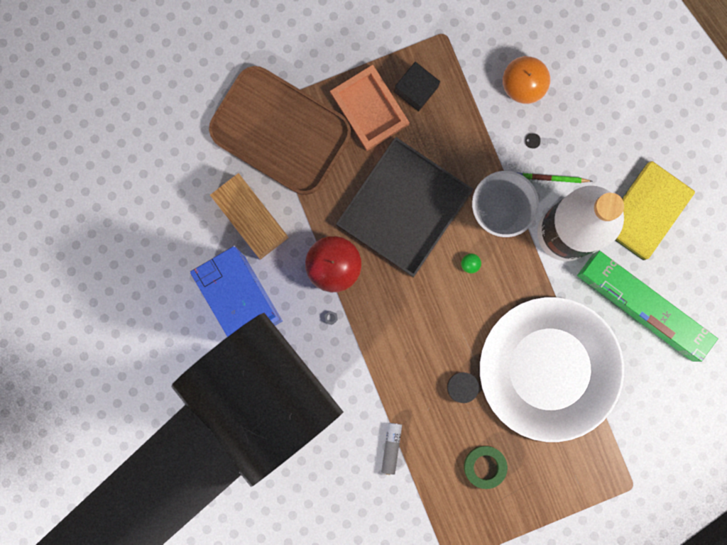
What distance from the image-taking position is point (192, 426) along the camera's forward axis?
3.143 feet

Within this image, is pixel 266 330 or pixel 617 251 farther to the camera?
pixel 617 251

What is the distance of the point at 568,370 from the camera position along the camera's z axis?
175.2 cm

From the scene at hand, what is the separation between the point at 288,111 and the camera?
1.771 m

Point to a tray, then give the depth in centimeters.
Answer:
(280, 130), 177.0 centimeters

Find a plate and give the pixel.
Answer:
(551, 369)

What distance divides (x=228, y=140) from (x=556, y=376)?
528mm

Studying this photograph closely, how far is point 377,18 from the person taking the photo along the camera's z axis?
5.855ft

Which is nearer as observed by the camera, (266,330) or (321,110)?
(266,330)

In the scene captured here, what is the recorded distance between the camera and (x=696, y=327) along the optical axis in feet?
5.630

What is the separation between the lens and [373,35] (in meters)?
1.783

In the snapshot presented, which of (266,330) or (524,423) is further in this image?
(524,423)

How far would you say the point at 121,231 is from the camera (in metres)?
1.763

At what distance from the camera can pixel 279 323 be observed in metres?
1.751

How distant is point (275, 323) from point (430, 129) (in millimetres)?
332

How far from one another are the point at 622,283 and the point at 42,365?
0.757m

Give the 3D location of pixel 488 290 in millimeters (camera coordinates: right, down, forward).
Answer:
(163, 24, 1762)

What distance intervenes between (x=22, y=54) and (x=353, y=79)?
17.28 inches

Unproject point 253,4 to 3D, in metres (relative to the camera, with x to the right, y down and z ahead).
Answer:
(-0.146, -0.356, 1.784)
